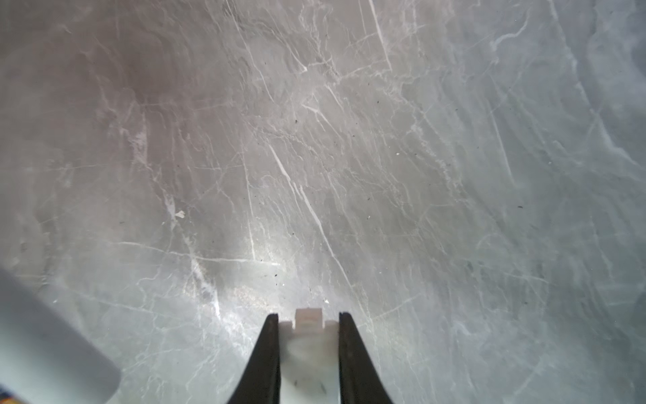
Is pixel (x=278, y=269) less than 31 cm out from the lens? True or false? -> true
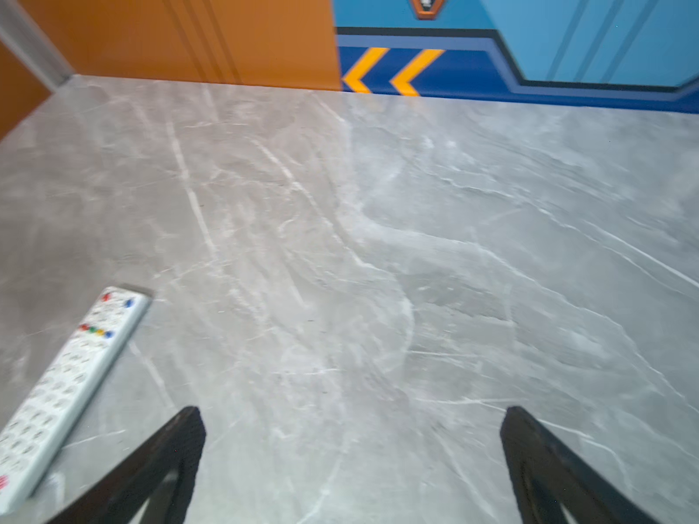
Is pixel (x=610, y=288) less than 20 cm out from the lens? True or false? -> false
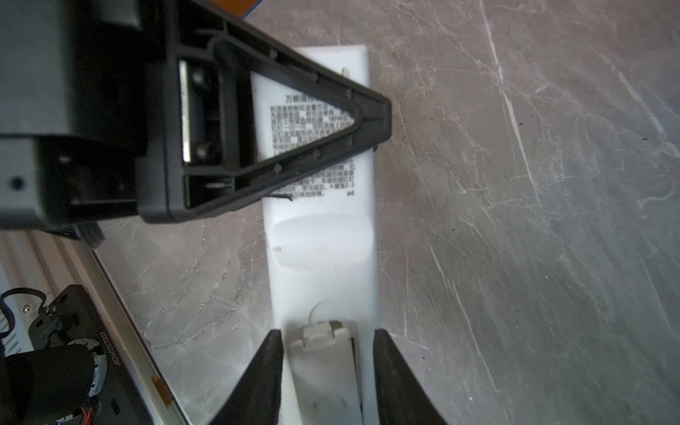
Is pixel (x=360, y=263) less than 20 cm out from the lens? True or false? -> true
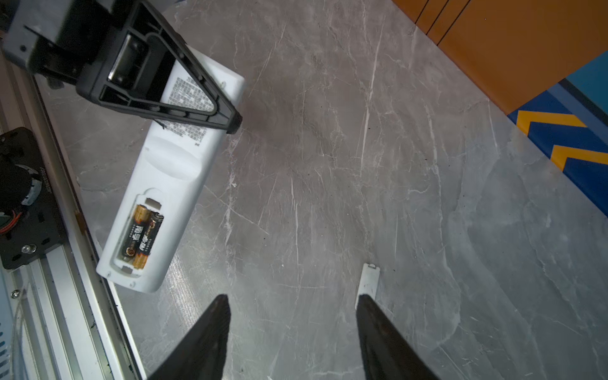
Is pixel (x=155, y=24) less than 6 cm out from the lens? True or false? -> false
